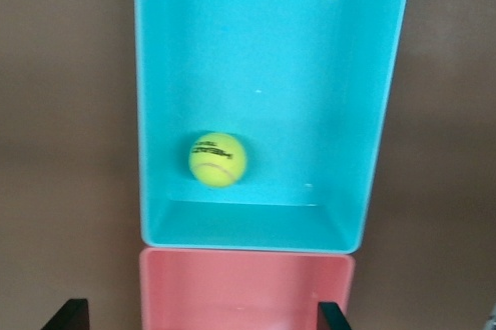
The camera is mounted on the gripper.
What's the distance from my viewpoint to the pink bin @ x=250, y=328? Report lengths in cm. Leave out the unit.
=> 59.0
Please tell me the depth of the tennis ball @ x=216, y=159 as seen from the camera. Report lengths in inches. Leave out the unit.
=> 16.7
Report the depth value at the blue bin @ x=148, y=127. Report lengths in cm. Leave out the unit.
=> 37.4
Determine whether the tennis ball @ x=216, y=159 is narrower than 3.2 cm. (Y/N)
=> N
